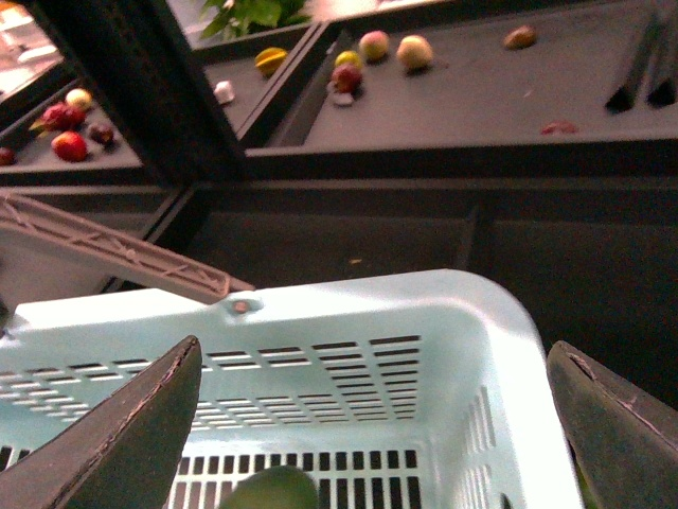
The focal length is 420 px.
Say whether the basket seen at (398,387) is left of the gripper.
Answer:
no
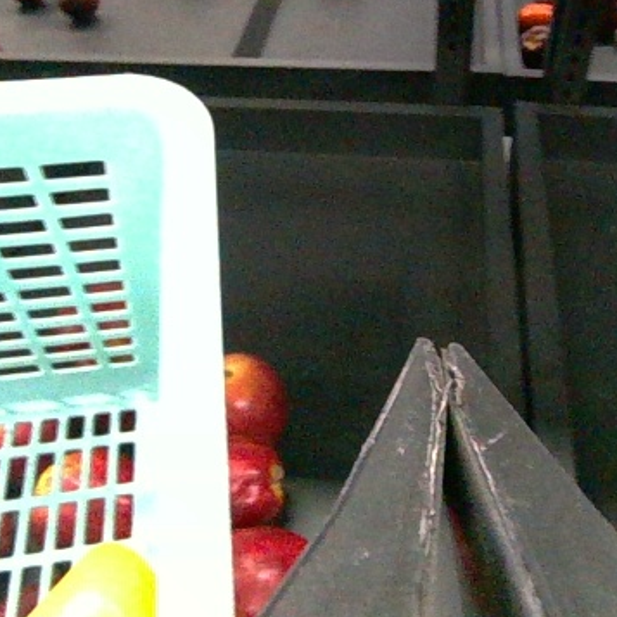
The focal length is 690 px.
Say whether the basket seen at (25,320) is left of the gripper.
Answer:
yes
